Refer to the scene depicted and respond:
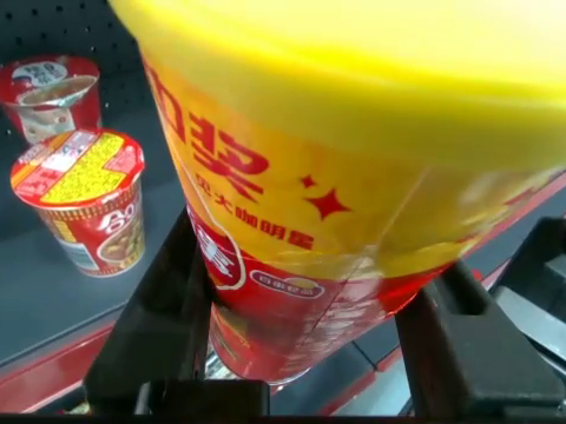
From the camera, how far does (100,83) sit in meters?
0.465

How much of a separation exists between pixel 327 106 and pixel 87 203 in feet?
0.824

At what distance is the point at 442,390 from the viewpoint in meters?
0.075

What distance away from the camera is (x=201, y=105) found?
0.142 feet

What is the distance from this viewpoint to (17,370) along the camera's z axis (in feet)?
0.921

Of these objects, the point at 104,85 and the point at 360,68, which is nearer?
the point at 360,68

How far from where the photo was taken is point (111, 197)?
25.8 cm

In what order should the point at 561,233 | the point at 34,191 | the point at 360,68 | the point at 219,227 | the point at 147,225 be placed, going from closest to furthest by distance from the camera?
the point at 360,68
the point at 219,227
the point at 34,191
the point at 147,225
the point at 561,233

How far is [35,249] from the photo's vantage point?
1.121 ft

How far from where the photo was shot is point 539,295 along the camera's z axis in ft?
1.641

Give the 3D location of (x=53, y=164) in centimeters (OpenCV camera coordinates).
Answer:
(-16.7, -3.5, 27.5)

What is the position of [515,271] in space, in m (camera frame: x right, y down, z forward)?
(0.310, 0.079, 0.526)

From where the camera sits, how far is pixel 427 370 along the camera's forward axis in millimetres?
82

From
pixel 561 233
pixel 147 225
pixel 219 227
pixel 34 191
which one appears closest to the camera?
pixel 219 227

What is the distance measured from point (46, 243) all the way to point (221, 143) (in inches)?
14.54

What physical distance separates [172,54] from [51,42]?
0.472 meters

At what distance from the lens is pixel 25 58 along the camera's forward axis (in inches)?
15.80

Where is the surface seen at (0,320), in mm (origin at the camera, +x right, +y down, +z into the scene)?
(-222, 86, 291)

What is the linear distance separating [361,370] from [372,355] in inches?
2.27

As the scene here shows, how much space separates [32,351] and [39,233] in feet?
0.390

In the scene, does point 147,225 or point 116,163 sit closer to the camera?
point 116,163

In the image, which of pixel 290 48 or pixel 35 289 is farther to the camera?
pixel 35 289
